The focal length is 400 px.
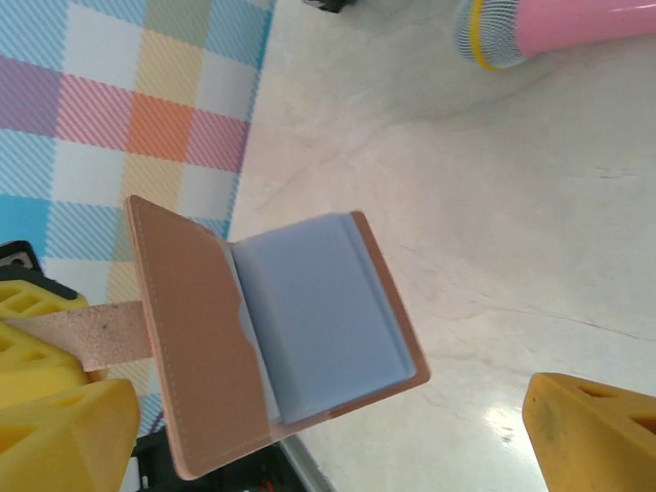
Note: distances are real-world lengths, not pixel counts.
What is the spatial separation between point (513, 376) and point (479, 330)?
3.5 cm

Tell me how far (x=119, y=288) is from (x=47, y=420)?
0.65 m

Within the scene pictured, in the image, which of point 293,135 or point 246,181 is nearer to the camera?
point 293,135

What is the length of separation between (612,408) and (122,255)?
26.72 inches

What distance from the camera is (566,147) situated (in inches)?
9.25

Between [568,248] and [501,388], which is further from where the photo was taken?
[501,388]

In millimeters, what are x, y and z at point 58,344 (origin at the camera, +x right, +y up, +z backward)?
(-90, -33, -136)

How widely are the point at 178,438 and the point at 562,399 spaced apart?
100 millimetres

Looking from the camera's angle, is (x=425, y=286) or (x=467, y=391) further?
(x=425, y=286)

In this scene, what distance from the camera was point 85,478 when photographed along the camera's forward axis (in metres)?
0.07

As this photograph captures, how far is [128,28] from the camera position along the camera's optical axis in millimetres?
551

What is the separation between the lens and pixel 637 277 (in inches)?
7.95

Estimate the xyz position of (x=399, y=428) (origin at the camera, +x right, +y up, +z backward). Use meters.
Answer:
(0.062, -0.147, -0.325)

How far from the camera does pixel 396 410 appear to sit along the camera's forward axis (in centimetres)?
33.0

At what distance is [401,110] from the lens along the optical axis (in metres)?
0.35

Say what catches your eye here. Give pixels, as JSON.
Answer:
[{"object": "card holder", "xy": [321, 321]}]

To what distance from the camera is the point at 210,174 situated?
67.4 centimetres

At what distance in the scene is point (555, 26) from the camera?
0.691 ft
